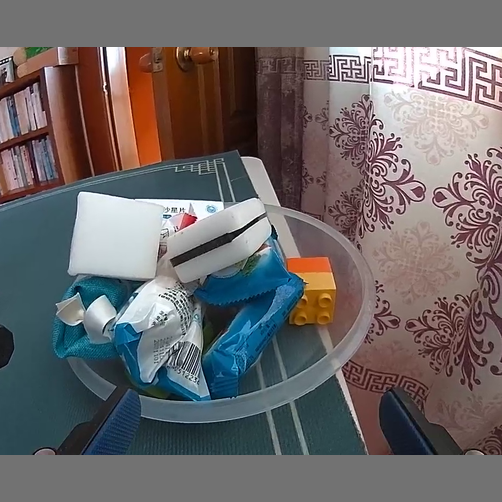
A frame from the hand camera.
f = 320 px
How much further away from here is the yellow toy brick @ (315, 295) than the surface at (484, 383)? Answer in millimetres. 81 millimeters
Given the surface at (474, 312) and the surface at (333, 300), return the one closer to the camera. the surface at (474, 312)
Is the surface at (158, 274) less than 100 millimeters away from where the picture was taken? no
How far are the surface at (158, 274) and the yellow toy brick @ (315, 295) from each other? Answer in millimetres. 100 millimeters
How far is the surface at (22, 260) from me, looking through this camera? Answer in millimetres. 338 millimeters
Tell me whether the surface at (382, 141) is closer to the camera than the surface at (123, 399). no
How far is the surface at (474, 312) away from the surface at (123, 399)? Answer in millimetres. 171 millimeters
